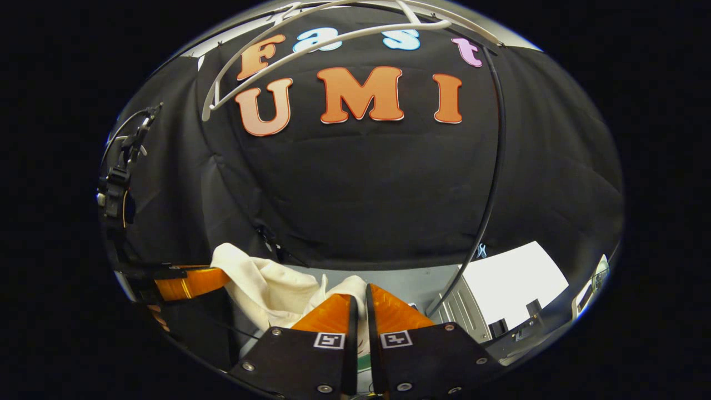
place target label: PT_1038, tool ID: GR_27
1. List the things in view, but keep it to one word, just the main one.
Gripper
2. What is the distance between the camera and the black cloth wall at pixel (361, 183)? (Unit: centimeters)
about 88.8 cm
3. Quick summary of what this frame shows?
A fisheye view of a gripper with two orange-padded fingers near a cream cloth, with colourful letters on a black backdrop behind.
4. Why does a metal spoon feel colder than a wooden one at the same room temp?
Metal conducts heat away from your hand faster than wood does.
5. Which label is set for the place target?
The place target label is PT_1038.
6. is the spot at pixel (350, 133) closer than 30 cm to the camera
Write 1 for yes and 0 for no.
0
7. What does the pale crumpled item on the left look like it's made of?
Soft fabric
